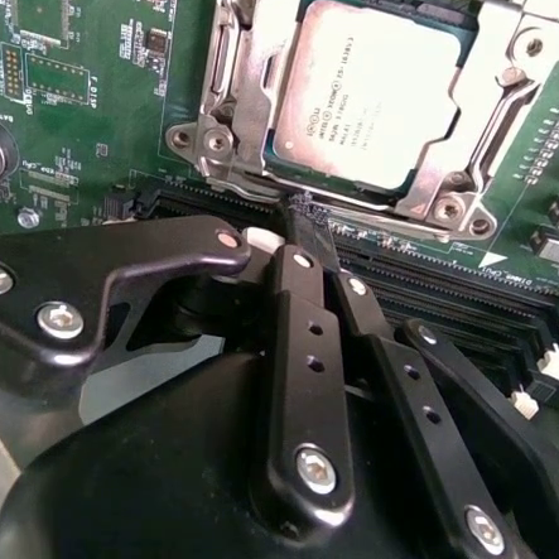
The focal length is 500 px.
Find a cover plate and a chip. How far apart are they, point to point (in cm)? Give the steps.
Cover plate: at (237, 67), depth ≈ 13.2 cm
Chip: at (370, 92), depth ≈ 12.7 cm
Difference in the image plane ≈ 3.5 cm
Depth difference = 13.2 - 12.7 = 0.5 cm
Total distance = √(difference in the image plane² + depth difference²) = √(3.5² + 0.5²) = 3.5 cm
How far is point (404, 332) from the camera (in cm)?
11.7
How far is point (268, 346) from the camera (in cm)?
8.9
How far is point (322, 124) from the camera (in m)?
0.13
